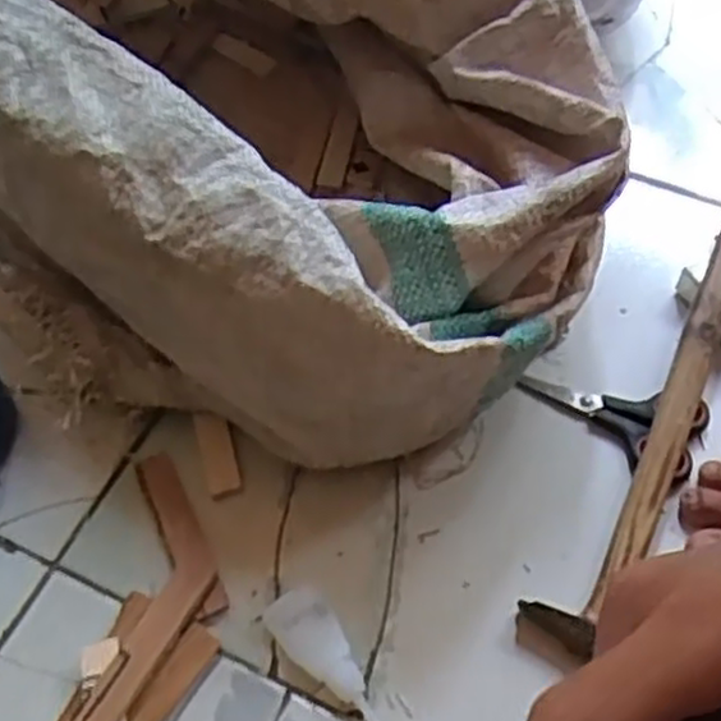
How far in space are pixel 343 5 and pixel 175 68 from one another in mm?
196

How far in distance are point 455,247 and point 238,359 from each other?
124mm

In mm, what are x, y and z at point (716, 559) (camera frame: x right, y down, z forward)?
(92, 51, 234)

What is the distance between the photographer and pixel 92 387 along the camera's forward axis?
1.757ft

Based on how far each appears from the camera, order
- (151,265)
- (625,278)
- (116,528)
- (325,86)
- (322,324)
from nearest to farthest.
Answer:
1. (322,324)
2. (151,265)
3. (116,528)
4. (325,86)
5. (625,278)

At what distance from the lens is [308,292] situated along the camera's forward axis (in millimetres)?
419

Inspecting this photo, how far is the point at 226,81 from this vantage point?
0.675 meters

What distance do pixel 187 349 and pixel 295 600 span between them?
0.463 feet

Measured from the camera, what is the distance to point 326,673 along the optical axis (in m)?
0.466

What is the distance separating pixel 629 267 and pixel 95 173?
0.609 metres

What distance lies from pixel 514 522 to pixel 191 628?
18.0 cm

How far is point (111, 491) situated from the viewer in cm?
52.9

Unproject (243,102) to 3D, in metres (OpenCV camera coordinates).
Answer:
(-0.086, -0.190, 0.672)

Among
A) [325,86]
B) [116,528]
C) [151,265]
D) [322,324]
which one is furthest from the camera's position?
[325,86]

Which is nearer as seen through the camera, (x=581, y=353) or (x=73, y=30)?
(x=73, y=30)

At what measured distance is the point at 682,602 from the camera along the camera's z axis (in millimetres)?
216

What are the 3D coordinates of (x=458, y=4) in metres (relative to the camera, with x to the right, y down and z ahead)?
(0.056, -0.202, 0.508)

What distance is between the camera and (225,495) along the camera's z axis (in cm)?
52.2

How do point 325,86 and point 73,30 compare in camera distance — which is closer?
point 73,30

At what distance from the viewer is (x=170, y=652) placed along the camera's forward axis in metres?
0.472

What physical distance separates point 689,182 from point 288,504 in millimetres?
634

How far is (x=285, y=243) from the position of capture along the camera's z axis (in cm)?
42.8

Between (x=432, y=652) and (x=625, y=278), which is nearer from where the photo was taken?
(x=432, y=652)
